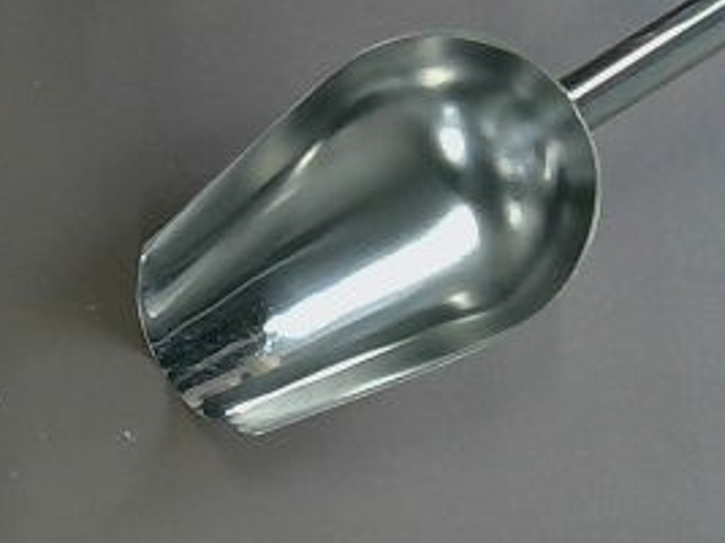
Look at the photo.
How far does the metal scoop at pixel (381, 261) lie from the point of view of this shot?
about 15.6 inches
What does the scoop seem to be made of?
Shiny metal
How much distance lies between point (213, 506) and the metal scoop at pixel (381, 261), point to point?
about 3.7 inches
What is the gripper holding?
No gripper is visible in the photo, so nothing is seen being held.
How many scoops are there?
There is one scoop.
